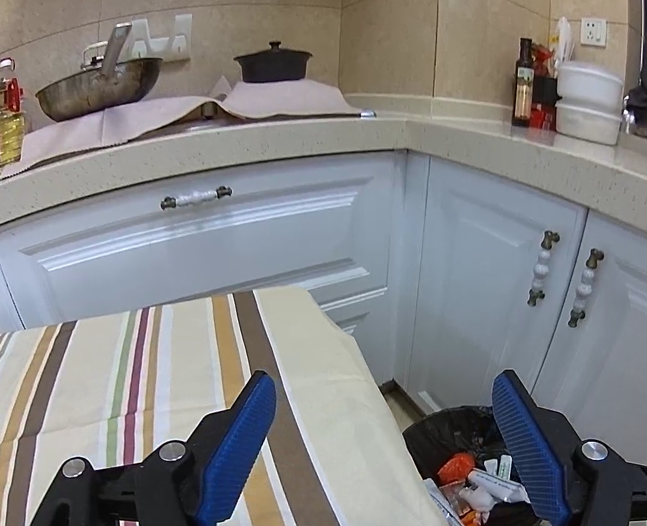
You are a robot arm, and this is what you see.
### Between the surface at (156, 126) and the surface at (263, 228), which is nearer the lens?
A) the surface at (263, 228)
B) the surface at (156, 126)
B

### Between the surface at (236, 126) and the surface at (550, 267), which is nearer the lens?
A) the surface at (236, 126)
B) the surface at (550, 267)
B

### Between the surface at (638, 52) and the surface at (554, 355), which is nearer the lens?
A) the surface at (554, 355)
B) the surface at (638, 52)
A

